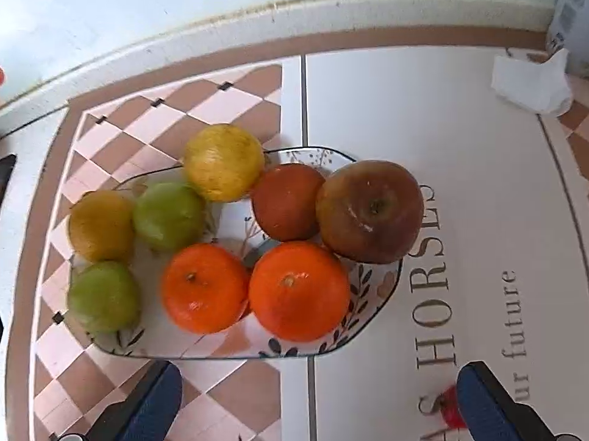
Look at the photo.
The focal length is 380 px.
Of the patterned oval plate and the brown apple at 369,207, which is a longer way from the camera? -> The patterned oval plate
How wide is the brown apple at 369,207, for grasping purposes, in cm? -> 6.1 cm
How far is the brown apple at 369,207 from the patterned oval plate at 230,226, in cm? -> 13.8 cm
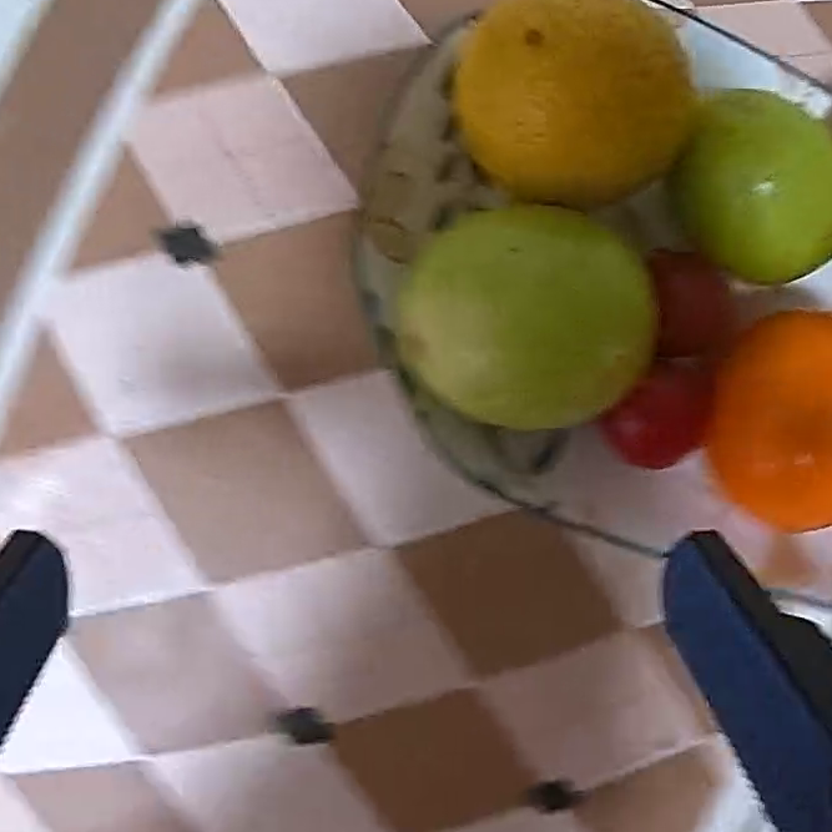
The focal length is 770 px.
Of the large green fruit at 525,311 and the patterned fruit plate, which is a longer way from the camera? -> The patterned fruit plate
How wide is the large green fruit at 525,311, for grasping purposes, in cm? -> 6.0 cm
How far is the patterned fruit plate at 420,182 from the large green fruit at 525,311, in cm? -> 5.5 cm
